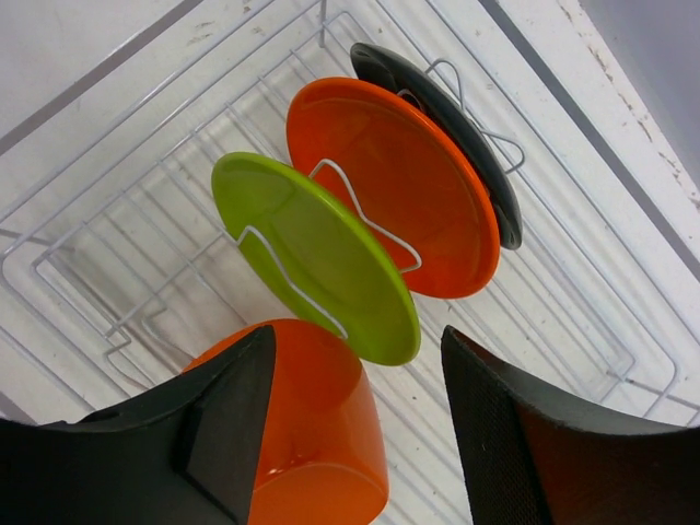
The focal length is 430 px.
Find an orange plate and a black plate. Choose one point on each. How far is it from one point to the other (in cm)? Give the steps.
Orange plate: at (417, 186), depth ≈ 22.9 cm
Black plate: at (377, 66), depth ≈ 21.1 cm
Gap in the image plane ≈ 6.0 cm
Depth gap = 22.9 - 21.1 = 1.8 cm
Total distance = √(gap in the image plane² + depth gap²) = √(6.0² + 1.8²) = 6.3 cm
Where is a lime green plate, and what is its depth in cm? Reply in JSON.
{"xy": [326, 251], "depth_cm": 21.4}
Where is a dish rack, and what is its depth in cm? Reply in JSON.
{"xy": [125, 278], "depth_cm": 29.4}
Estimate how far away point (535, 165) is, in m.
0.35
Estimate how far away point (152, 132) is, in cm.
29.7
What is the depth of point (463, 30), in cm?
34.0
